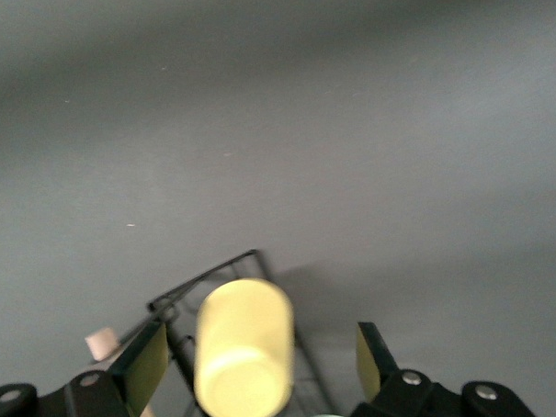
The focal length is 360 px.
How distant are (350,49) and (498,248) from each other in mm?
243

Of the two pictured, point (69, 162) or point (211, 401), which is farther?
point (69, 162)

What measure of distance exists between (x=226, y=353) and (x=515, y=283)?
0.972ft

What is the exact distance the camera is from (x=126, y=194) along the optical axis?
0.380 m

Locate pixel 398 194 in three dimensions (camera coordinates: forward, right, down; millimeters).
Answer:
(353, 119, -14)

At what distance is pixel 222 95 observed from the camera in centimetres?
36.3

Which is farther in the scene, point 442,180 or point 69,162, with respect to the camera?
point 69,162

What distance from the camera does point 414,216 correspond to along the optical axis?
0.353 m

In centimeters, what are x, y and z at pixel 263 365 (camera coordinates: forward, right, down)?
(21.5, -0.9, 9.6)

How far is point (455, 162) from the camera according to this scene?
13.57 inches

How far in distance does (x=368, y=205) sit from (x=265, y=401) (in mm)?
210

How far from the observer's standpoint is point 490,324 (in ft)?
1.157

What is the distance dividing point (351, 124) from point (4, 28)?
0.383 metres

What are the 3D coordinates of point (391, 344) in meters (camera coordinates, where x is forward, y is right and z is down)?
(0.364, 0.117, 0.141)

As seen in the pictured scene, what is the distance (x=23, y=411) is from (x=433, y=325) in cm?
35.3

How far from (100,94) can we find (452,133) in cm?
36.1

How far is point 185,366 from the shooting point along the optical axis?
0.383 meters

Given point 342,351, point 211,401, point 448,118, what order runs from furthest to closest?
1. point 342,351
2. point 448,118
3. point 211,401

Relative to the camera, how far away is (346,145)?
0.354 metres

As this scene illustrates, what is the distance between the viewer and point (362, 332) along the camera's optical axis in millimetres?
139

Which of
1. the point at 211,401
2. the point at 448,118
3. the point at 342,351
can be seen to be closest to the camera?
the point at 211,401

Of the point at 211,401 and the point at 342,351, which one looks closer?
the point at 211,401

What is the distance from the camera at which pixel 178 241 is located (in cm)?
37.8
